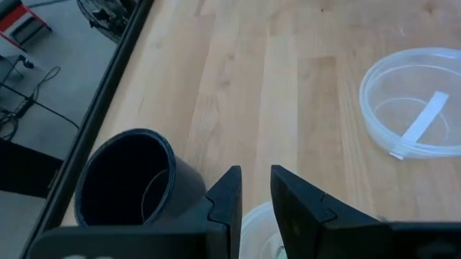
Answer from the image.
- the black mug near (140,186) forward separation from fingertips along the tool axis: 14.1cm
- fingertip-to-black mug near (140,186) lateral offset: Left 12.1cm
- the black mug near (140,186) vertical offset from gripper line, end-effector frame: Down 10.0cm
